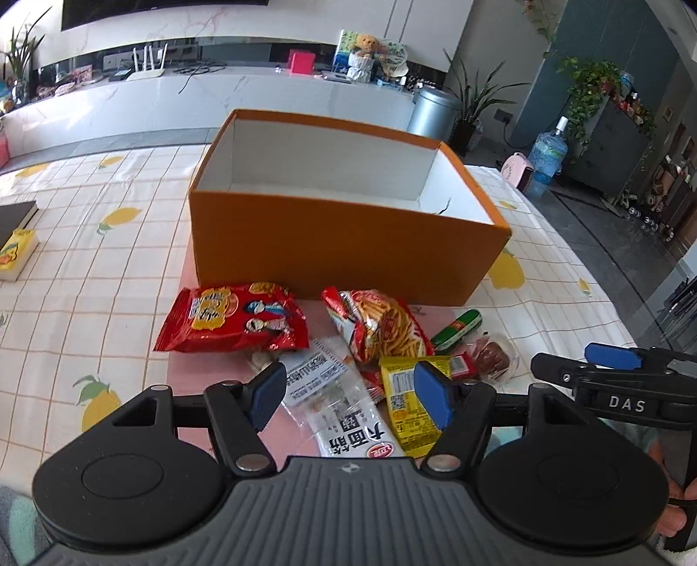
Q1. am i right that the point at column 237, row 172 is further from camera than the red bag at pixel column 233, row 320
(yes/no)
A1. yes

Q2. Give the depth of the orange box at pixel column 349, row 257 relative to the camera. Roughly is fine.
A2. 28 cm

Q3. Would you say the white packet at pixel column 344, row 409 lies more than 50 cm from where the camera is? (yes/no)
A3. no

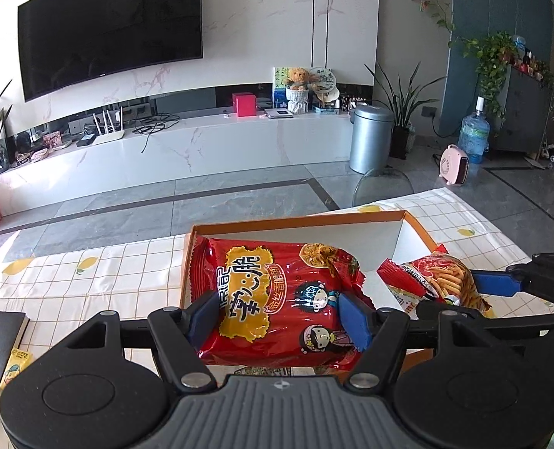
Q4. am i right that the red noodle-snack bag at pixel column 280, row 283 is further from camera than the metal bin at pixel column 371, row 137
(yes/no)
A4. no

Q5. Give the depth of the point at column 372, row 51 relative to the camera. Roughly is fine.
A5. 169 cm

Q6. Would you say the orange box at pixel column 297, row 222 lies more than 21 cm from where the camera is? (yes/no)
A6. yes

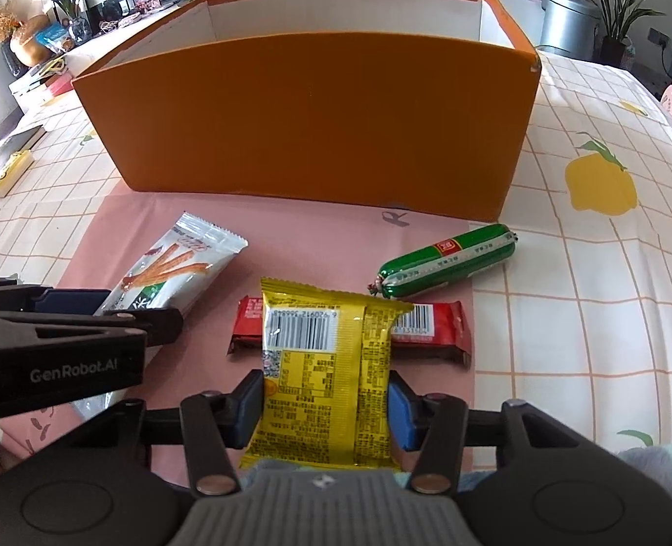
Q7. am i right that the point at column 326, row 135 is further from camera than the round metal bin at pixel column 567, row 21
(yes/no)
A7. no

Q8. Give the depth of the point at column 472, row 195 relative to the camera. Roughly is fine.
A8. 21 cm

Q9. Would you say the point at column 141, row 177 lies more than 11 cm from where the camera is? (yes/no)
A9. yes

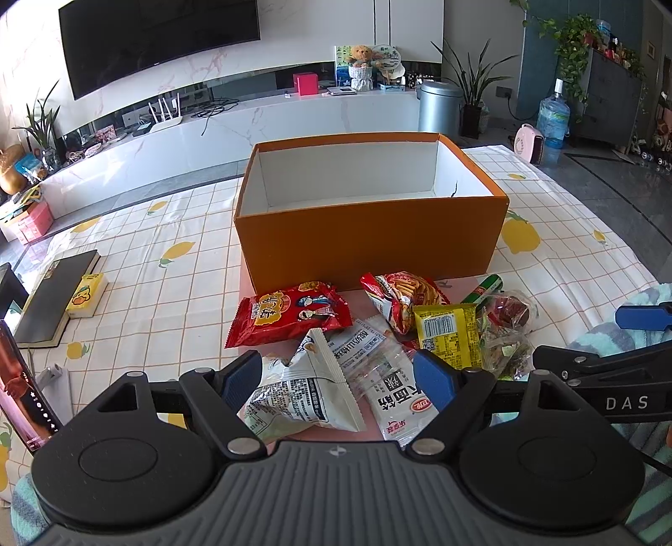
Q10. am i right that the red packet at pixel column 290, row 312 is further from camera than the white bag at pixel column 298, row 391
(yes/no)
A10. yes

Q11. Give the depth of the point at column 492, row 123 relative to the camera. Roughly is fine.
A11. 208 cm

Q12. Would you say the point at column 574, row 374 lies more than 24 cm from where the camera is? (yes/no)
A12. no

